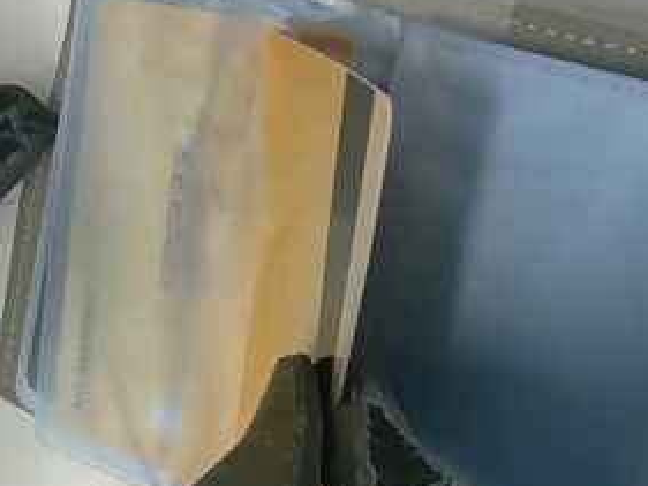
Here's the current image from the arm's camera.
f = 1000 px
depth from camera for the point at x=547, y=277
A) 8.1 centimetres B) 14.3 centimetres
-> B
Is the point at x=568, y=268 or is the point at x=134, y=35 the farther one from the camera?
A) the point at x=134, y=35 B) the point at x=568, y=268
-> A
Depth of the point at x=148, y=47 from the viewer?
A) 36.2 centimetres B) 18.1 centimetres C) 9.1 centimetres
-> B
